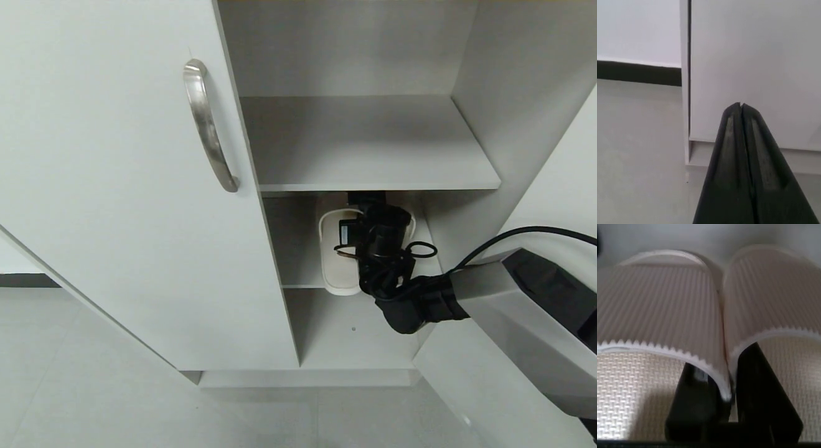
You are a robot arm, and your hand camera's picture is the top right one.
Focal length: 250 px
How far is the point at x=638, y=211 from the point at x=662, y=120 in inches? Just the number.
8.6
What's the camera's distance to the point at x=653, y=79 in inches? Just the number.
26.3
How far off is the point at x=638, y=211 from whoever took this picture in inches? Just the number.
19.9
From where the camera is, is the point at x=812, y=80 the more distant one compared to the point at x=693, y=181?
no
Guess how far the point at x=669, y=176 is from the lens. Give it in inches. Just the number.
21.8
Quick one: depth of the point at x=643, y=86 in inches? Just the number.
26.7
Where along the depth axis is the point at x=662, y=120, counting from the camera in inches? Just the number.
24.7
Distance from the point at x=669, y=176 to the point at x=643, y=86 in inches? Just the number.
10.1
